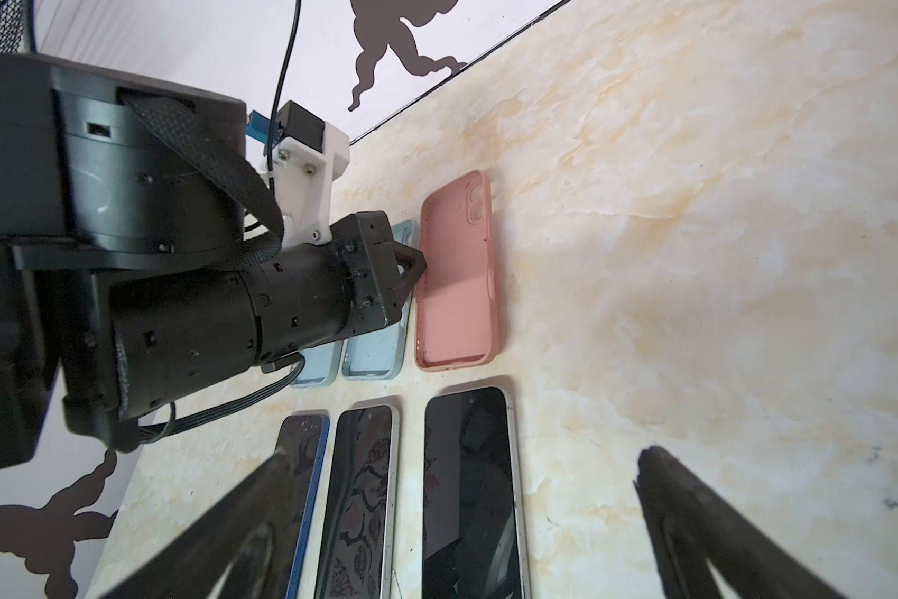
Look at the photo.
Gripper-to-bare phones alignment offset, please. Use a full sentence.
To center the bare phones on the tool axis, the gripper moves 5 mm to the right and 134 mm down.
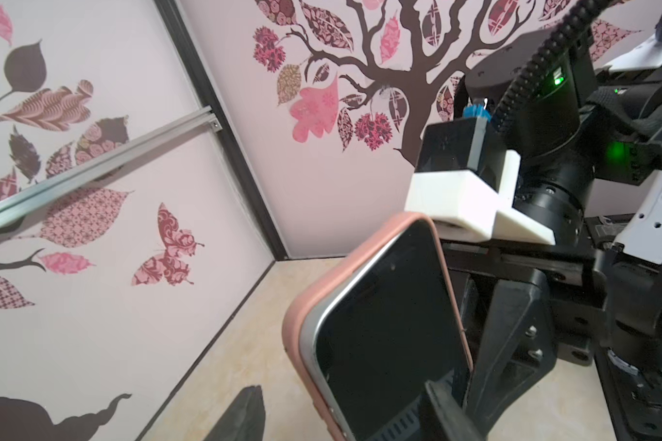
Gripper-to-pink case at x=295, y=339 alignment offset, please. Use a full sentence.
To center the pink case at x=295, y=339 on the tool axis, the gripper moves 12 mm to the left and 12 mm up.
